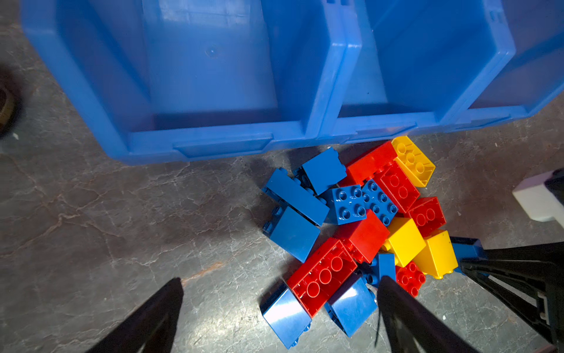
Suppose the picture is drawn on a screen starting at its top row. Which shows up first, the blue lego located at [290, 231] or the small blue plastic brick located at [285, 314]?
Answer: the blue lego
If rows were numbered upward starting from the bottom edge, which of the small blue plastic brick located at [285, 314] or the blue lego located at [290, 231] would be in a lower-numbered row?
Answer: the small blue plastic brick
